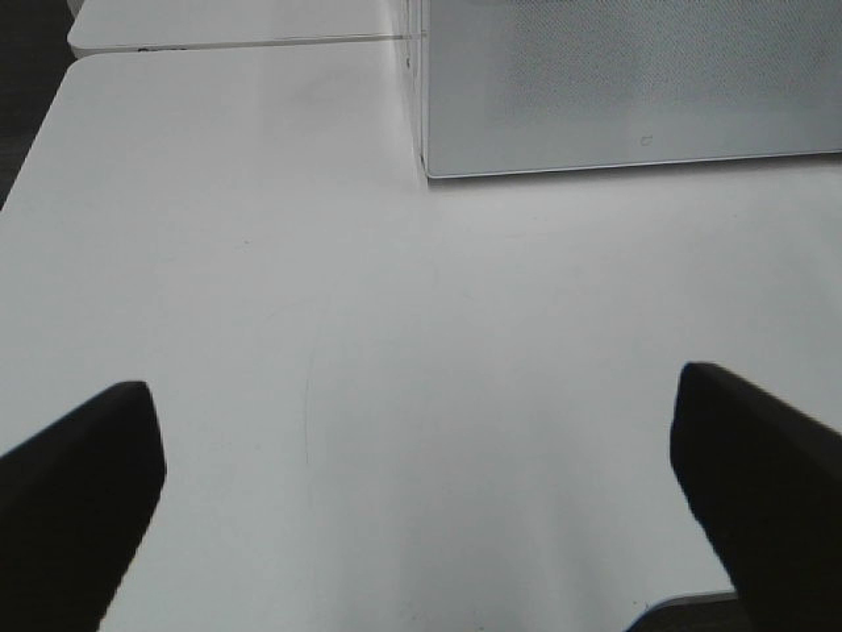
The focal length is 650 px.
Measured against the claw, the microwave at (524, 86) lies right.
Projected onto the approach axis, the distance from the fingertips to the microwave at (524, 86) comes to 37.4 centimeters.
